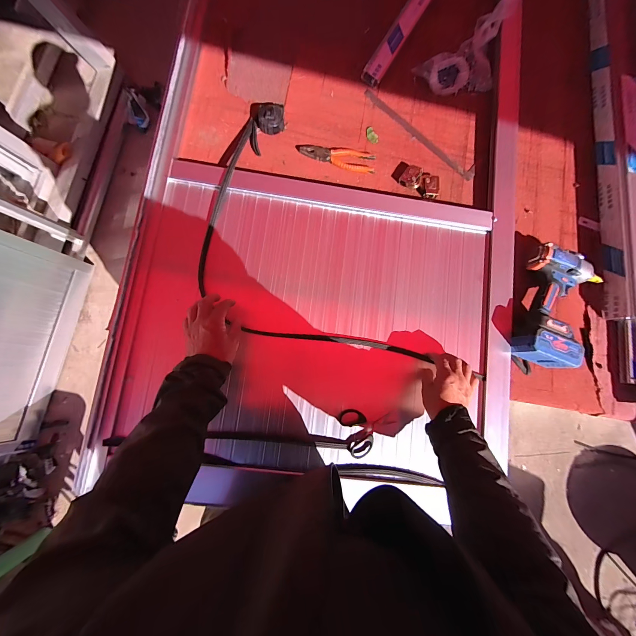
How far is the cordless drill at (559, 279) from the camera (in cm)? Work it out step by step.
Edges: (551, 242), (524, 374)
True size ~ 28.6 cm
Apparent size = sqrt((551 - 524)**2 + (374 - 242)**2) = 135 px
Focal length ~ 280 px
Depth = focal length * true size / apparent size = 280 * 28.6 / 135 = 59.3 cm
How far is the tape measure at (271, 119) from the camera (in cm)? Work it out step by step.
Edges: (270, 102), (270, 135)
True size ~ 7.3 cm
Apparent size = 135 - 102 = 33 px
Depth = focal length * true size / apparent size = 280 * 7.3 / 33 = 61.9 cm
